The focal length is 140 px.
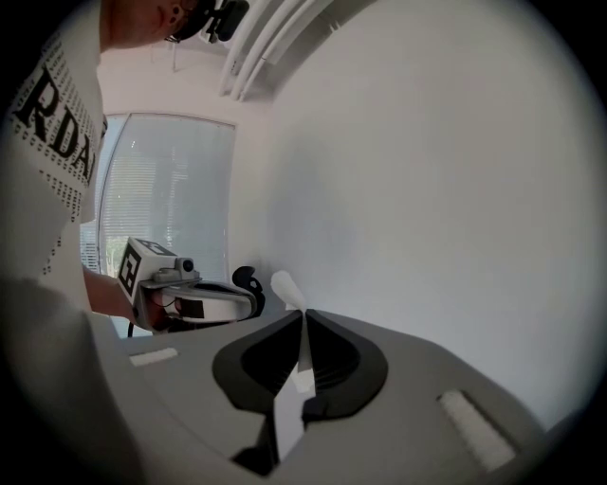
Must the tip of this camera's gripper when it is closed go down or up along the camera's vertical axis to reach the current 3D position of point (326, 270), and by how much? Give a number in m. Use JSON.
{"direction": "down", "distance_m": 0.089}

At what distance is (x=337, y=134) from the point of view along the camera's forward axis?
523 mm

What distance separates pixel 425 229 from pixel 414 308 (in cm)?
22.7

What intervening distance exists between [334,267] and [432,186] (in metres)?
0.455

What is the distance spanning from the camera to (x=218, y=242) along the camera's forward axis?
1081 mm

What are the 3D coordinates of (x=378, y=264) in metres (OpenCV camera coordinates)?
(0.240, 0.082, 0.430)

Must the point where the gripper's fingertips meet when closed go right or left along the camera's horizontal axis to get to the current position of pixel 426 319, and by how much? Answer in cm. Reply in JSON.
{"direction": "right", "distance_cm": 34.9}

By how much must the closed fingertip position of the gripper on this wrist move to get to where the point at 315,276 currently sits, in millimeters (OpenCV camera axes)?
(59, 131, 594)

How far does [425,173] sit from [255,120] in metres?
1.649

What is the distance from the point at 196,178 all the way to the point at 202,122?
1.848ft

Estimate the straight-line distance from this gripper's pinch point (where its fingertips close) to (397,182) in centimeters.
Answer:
43.5

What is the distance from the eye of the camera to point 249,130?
1.186m

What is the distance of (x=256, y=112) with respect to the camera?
120.4 centimetres

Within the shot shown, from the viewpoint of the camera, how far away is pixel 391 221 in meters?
0.388

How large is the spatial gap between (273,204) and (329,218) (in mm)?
568

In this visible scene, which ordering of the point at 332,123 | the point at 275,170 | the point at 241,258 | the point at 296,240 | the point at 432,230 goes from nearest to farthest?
1. the point at 432,230
2. the point at 332,123
3. the point at 296,240
4. the point at 275,170
5. the point at 241,258

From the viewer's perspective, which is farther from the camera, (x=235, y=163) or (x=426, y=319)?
(x=235, y=163)

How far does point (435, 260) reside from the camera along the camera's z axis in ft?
0.949

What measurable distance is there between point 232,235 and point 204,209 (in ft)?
1.040

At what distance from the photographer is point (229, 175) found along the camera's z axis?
1112 mm

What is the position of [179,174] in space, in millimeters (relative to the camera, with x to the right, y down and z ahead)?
(-989, -513, 858)

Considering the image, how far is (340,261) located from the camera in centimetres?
56.9

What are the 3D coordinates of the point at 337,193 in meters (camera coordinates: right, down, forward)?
(0.131, -0.187, 0.560)

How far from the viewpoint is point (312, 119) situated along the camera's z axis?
0.639 meters

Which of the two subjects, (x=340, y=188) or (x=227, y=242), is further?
(x=227, y=242)

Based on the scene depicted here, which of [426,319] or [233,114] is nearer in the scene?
[426,319]

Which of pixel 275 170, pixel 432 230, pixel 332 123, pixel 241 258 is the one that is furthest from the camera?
pixel 241 258
